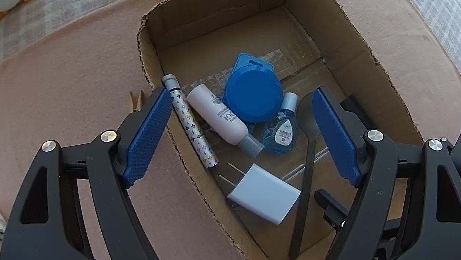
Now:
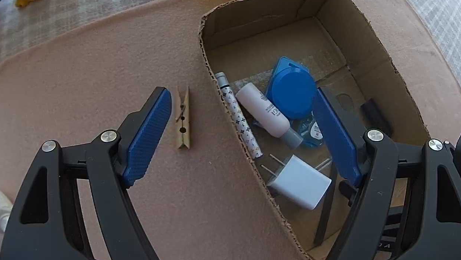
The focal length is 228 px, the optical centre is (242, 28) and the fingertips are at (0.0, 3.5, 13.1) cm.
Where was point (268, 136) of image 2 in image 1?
[225, 143]
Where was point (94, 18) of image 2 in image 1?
[57, 26]
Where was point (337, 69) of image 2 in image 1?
[309, 63]
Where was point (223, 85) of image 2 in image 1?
[171, 88]
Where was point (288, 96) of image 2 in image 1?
[246, 98]
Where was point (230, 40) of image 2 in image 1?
[185, 38]
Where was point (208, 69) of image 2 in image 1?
[145, 73]
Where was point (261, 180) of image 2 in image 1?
[213, 193]
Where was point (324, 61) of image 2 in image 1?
[294, 54]
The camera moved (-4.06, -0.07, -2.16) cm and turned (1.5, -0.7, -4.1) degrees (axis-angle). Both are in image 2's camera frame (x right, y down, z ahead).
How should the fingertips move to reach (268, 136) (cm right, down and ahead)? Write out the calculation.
Same point in image 1: (225, 143)
Lens distortion: too large to triangulate
Estimated depth ~ 19.4 cm
Right of the camera ~ 2.4 cm
Down from the camera ~ 10.0 cm
Offset = (right, down, depth) - fingertips = (2.4, 10.0, 19.4) - (0.0, 3.5, 13.1) = (2.4, 6.5, 6.3) cm
Would the fingertips close on that exact spot? no
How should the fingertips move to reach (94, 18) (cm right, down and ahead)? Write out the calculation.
Same point in image 1: (57, 26)
Lens distortion: too large to triangulate
Estimated depth ~ 23.5 cm
Right of the camera ~ -18.0 cm
Down from the camera ~ -1.3 cm
Offset = (right, down, depth) - fingertips = (-18.0, -1.3, 23.5) - (0.0, 3.5, 13.1) = (-18.0, -4.8, 10.4) cm
Would the fingertips close on that exact spot? no
